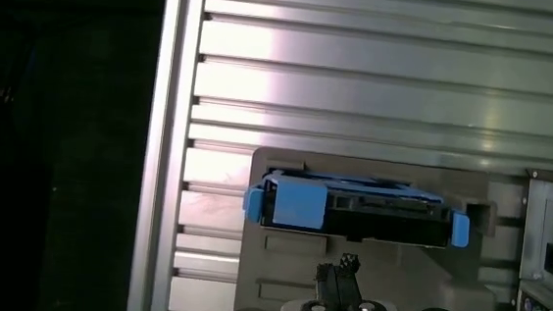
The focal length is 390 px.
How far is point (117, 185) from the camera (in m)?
1.14
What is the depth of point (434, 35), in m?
0.36
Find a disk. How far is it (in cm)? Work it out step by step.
Pixel: (355, 207)
Endpoints: (246, 196), (468, 221)
Span in the image = √((468 - 246)² + (221 - 196)²) = 223 px
Real span ≈ 11.3 cm
Depth = focal length × real span / span in the image = 390 × 11.3 / 223 = 19.8 cm
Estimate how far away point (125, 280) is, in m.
1.14
